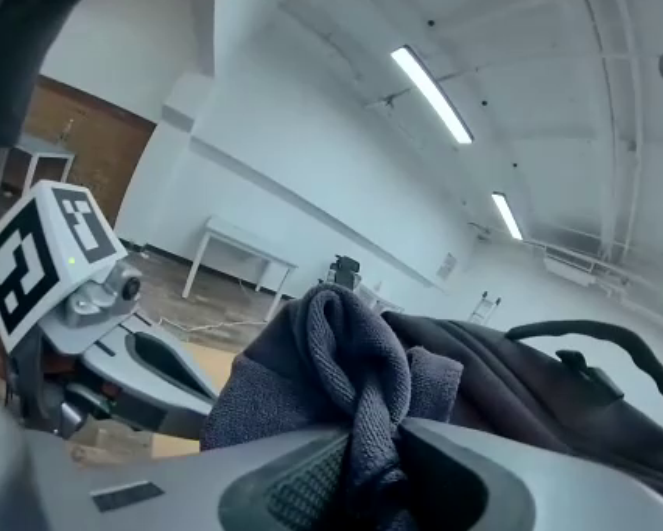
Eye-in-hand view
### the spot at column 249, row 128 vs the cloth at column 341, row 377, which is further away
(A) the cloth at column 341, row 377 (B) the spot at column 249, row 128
(B)

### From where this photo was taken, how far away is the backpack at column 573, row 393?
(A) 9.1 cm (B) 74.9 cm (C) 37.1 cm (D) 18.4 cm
(A)

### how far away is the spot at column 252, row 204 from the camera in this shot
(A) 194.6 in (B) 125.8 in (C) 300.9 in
(B)

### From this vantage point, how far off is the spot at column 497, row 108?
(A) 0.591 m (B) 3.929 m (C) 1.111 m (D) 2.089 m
(D)

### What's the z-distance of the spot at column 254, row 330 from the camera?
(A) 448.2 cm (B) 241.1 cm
(B)

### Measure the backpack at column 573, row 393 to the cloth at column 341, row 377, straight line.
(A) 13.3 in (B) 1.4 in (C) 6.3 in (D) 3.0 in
(C)

